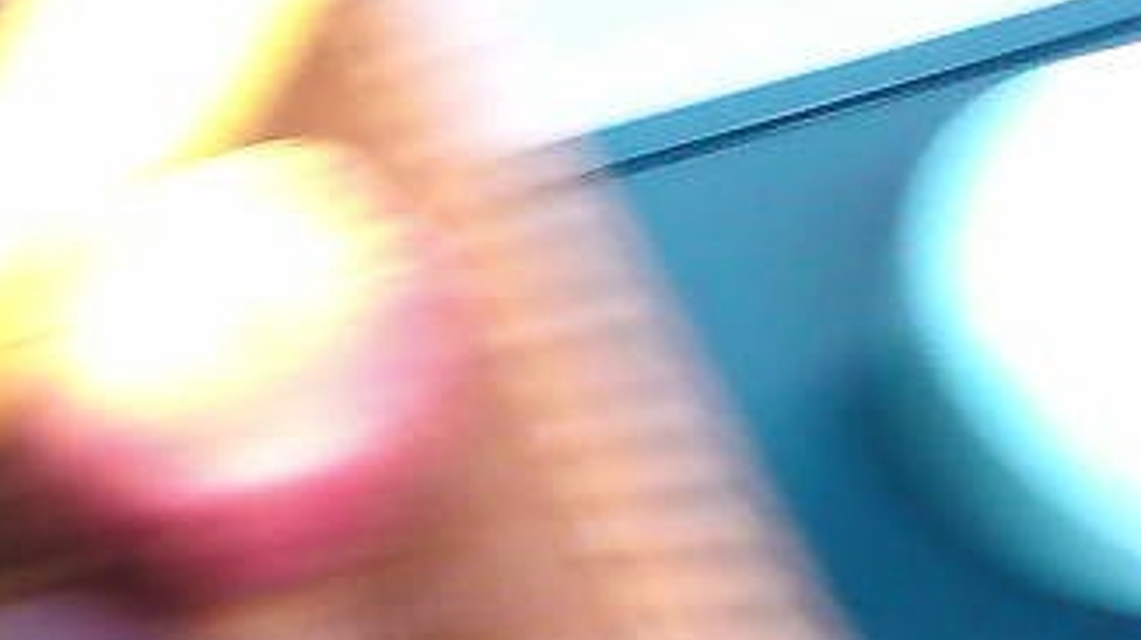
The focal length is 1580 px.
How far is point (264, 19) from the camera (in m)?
0.275
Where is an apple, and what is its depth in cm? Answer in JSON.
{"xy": [239, 368], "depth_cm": 24.3}
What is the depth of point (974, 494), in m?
0.327
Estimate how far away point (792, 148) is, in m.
0.364
